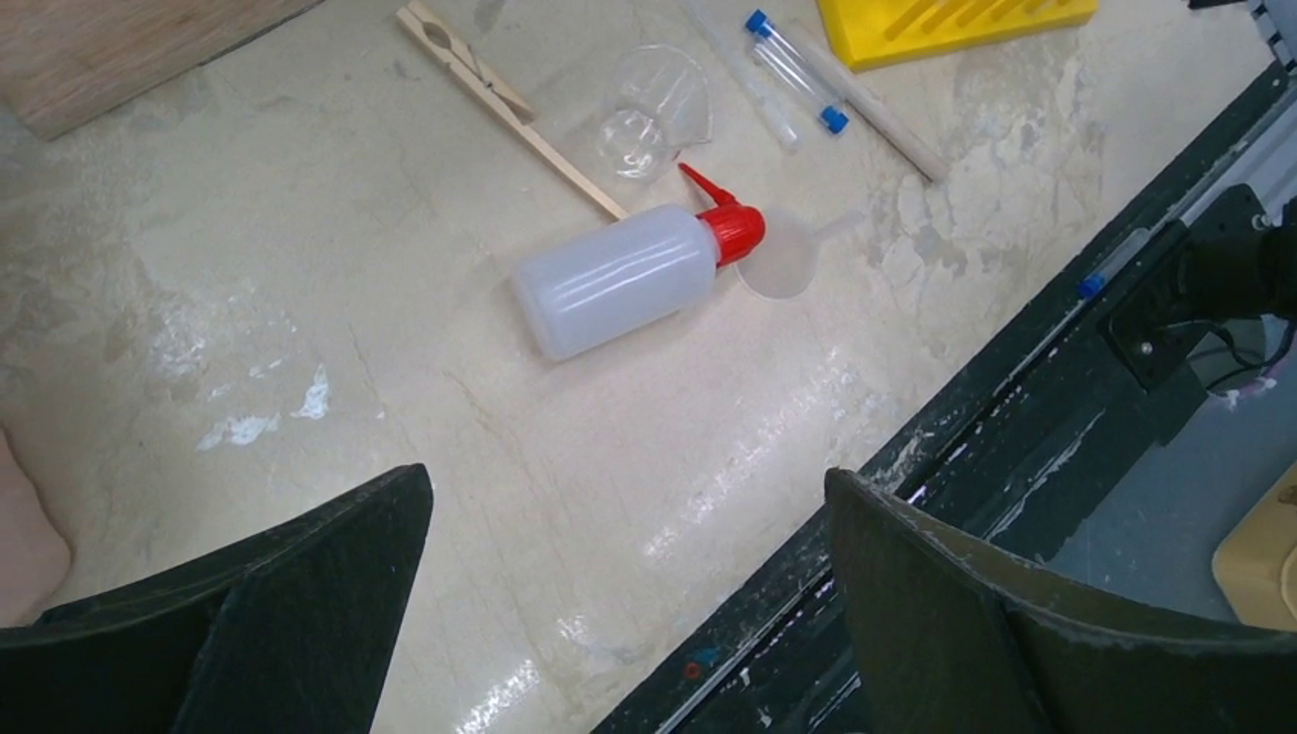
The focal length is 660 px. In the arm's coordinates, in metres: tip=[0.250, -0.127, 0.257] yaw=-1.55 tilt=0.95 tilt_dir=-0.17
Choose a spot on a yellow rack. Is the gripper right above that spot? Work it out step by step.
Yellow rack: at (884, 31)
Going straight down, the gripper lands at: (537, 445)
Gap right in the picture ≈ 0.227 m
Gap up in the picture ≈ 0.281 m
Picture right, in the arm's axes = (cos(yaw), sin(yaw)) = (cos(-1.55), sin(-1.55)) = (0.021, -1.000)
Picture up, in the arm's axes = (-sin(yaw), cos(yaw)) = (1.000, 0.021)
Move = gap right · picture right + gap up · picture up = 0.227 · (0.021, -1.000) + 0.281 · (1.000, 0.021) = (0.286, -0.221) m
New position = tip + move = (0.250, -0.127) + (0.286, -0.221) = (0.536, -0.348) m
Length of the move = √(0.286² + (-0.221)²) = 0.361 m
Lined up (within 0.02 m)? 0.361 ≥ 0.02, so no
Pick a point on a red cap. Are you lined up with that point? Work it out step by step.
Red cap: at (736, 222)
Going straight down, the gripper lands at: (537, 445)
Gap right in the picture ≈ 0.109 m
Gap up in the picture ≈ 0.130 m
Picture right, in the arm's axes = (cos(yaw), sin(yaw)) = (cos(-1.55), sin(-1.55)) = (0.021, -1.000)
Picture up, in the arm's axes = (-sin(yaw), cos(yaw)) = (1.000, 0.021)
Move = gap right · picture right + gap up · picture up = 0.109 · (0.021, -1.000) + 0.130 · (1.000, 0.021) = (0.132, -0.106) m
New position = tip + move = (0.250, -0.127) + (0.132, -0.106) = (0.382, -0.233) m
Length of the move = √(0.132² + (-0.106)²) = 0.169 m
Lined up (within 0.02 m)? 0.169 ≥ 0.02, so no
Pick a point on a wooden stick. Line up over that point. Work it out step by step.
Wooden stick: at (435, 37)
Going straight down, the gripper lands at: (537, 445)
Gap right in the picture ≈ -0.063 m
Gap up in the picture ≈ 0.229 m
Picture right, in the arm's axes = (cos(yaw), sin(yaw)) = (cos(-1.55), sin(-1.55)) = (0.021, -1.000)
Picture up, in the arm's axes = (-sin(yaw), cos(yaw)) = (1.000, 0.021)
Move = gap right · picture right + gap up · picture up = -0.063 · (0.021, -1.000) + 0.229 · (1.000, 0.021) = (0.228, 0.068) m
New position = tip + move = (0.250, -0.127) + (0.228, 0.068) = (0.478, -0.059) m
Length of the move = √(0.228² + 0.068²) = 0.238 m
Lined up to begin with (within 0.02 m)? 0.238 ≥ 0.02, so no
